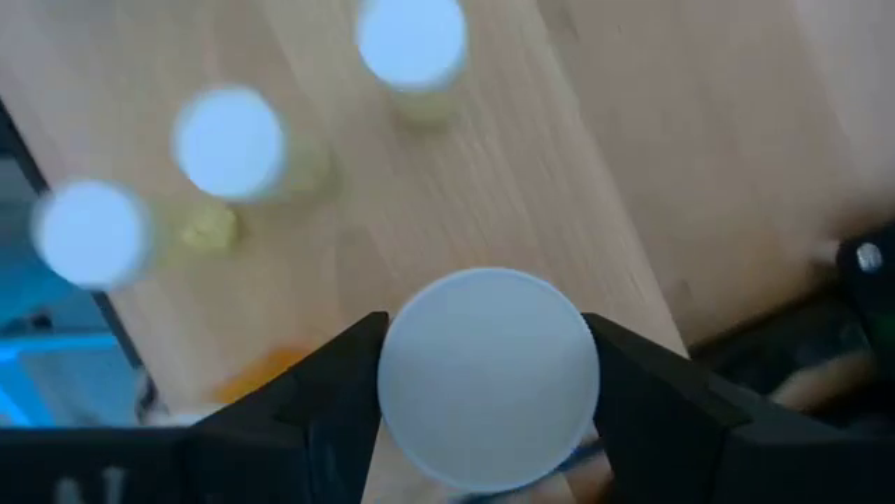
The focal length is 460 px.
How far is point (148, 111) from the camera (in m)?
0.172
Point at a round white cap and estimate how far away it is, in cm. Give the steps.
Position in the image: (91, 224)
Opposite edges: (34, 235), (151, 235)
Size in the image = 151 - 34 = 117 px
Physical size ≈ 3.0 cm
Depth = focal length * physical size / size in the image = 460 * 3.0 / 117 = 11.8 cm
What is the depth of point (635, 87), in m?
0.210
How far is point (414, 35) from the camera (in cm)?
10.7
